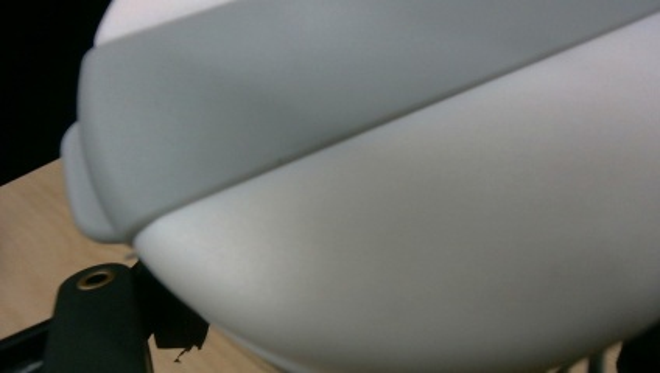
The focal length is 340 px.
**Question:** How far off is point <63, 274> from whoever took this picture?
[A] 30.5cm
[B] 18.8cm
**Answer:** [A]

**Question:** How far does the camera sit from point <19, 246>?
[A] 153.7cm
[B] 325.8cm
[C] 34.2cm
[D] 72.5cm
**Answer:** [C]

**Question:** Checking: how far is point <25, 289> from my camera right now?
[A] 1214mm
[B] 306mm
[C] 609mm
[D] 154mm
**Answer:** [B]

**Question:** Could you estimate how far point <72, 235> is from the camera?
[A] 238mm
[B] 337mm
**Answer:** [B]

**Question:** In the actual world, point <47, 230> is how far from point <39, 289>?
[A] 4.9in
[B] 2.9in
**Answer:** [B]

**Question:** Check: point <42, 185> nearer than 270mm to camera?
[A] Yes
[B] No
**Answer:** [B]

